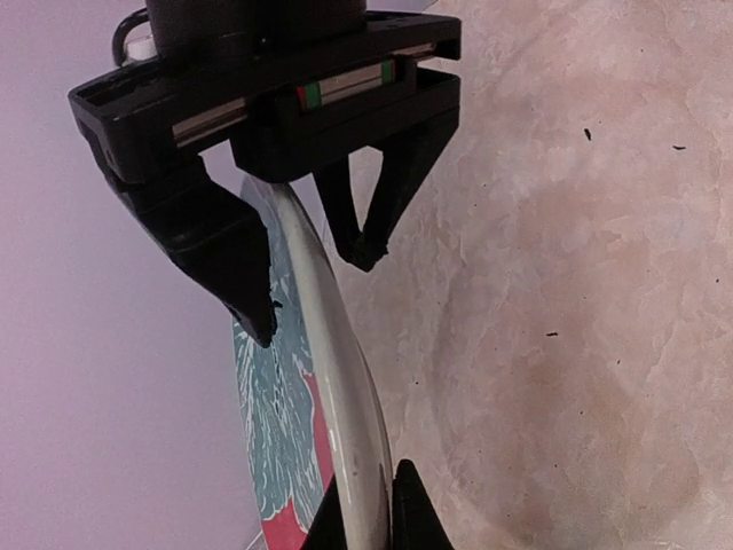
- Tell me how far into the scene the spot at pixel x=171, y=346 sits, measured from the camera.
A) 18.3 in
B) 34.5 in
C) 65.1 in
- A)
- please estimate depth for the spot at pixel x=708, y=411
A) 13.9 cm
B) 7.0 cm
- A)
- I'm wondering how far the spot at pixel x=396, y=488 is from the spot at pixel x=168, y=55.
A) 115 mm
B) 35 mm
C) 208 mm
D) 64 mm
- A)
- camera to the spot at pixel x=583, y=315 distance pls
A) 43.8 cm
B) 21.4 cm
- B)
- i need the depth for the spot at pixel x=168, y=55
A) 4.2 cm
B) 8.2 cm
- B)
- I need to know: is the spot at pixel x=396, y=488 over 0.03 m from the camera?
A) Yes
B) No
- A)
